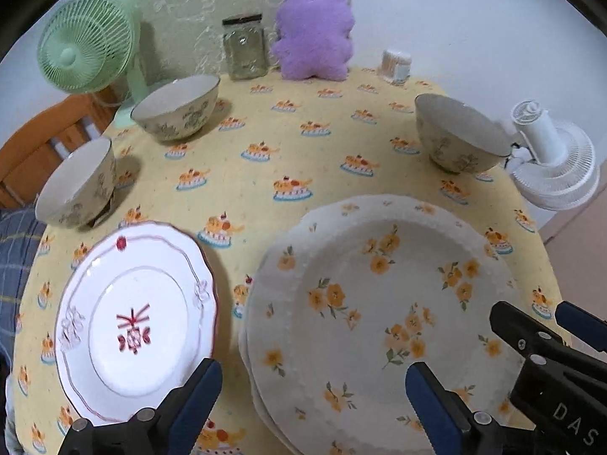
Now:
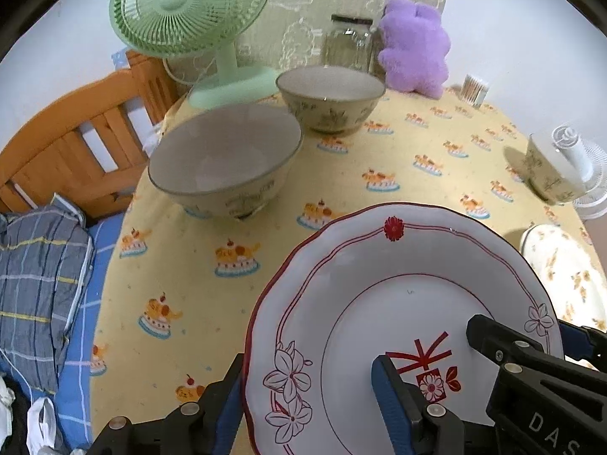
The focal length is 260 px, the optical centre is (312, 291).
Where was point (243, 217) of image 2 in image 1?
[90, 225]
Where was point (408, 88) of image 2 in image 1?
[302, 75]
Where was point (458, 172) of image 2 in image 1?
[296, 153]
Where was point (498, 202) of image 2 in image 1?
[343, 178]
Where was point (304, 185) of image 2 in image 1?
[135, 194]
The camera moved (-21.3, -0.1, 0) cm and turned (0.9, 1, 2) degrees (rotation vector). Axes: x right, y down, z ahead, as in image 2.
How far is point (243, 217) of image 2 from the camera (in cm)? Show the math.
Same point in image 1: (90, 225)
Lens distortion: too large to triangulate
Depth by eye ≈ 22.0 cm
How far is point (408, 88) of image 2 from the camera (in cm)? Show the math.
Same point in image 1: (302, 75)
Lens distortion: too large to triangulate
Depth by eye ≈ 34.6 cm
